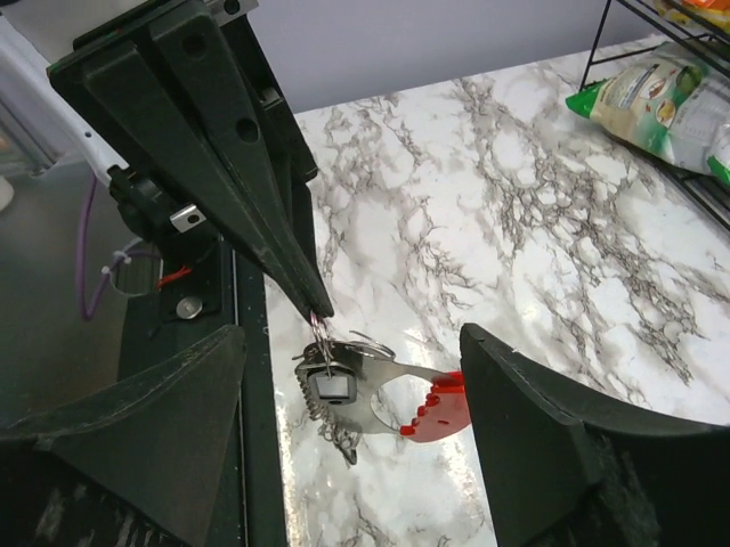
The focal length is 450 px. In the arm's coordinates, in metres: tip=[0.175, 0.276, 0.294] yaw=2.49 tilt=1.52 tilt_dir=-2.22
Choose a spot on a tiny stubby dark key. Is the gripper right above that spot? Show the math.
Tiny stubby dark key: at (332, 389)
Where the gripper would land: (388, 503)
Gap right in the picture ≈ -0.015 m
Gap up in the picture ≈ 0.006 m
Picture right, in the arm's axes = (cos(yaw), sin(yaw)) = (cos(2.49), sin(2.49)) = (-0.795, 0.606)
Picture up, in the arm's axes = (-sin(yaw), cos(yaw)) = (-0.606, -0.795)
Move = gap right * picture right + gap up * picture up = -0.015 * (-0.795, 0.606) + 0.006 * (-0.606, -0.795) = (0.008, -0.014) m
Goal = tip + move = (0.175, 0.276) + (0.008, -0.014) = (0.183, 0.262) m
Distance to move = sqrt(0.008^2 + (-0.014)^2) = 0.016 m
Lined up (within 0.02 m)? 0.016 < 0.02, so yes
